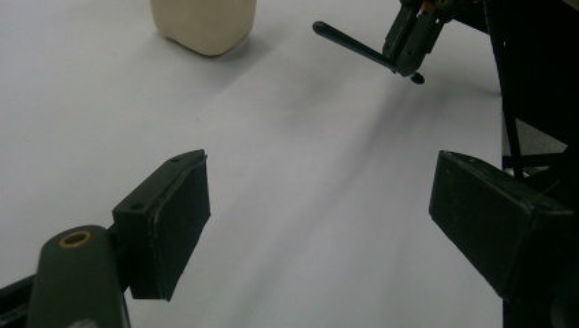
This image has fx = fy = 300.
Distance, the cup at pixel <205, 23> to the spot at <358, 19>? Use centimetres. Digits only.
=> 23.8
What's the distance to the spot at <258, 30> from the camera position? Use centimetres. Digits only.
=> 33.7
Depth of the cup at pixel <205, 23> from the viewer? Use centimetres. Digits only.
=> 25.5
